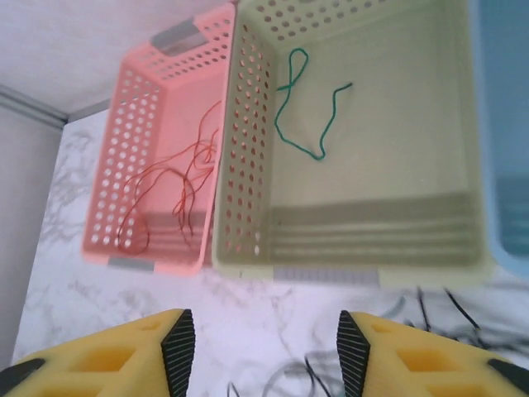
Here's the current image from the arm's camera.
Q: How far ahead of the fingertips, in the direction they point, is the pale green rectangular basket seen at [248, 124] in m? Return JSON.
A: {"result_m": 0.280}
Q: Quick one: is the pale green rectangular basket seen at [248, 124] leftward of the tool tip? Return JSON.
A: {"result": true}
